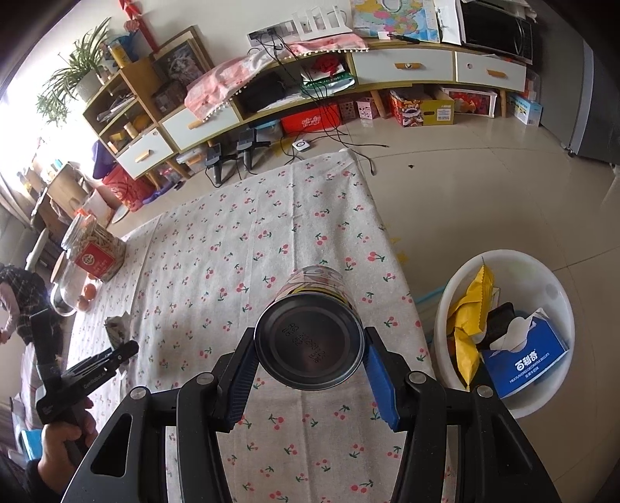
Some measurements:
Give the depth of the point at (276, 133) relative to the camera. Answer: Somewhere near 101.6 cm.
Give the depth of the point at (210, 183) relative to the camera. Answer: Somewhere near 106.3 cm.
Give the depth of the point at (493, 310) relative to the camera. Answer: Somewhere near 23.6 cm.
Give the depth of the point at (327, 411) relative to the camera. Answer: Somewhere near 18.4 cm.
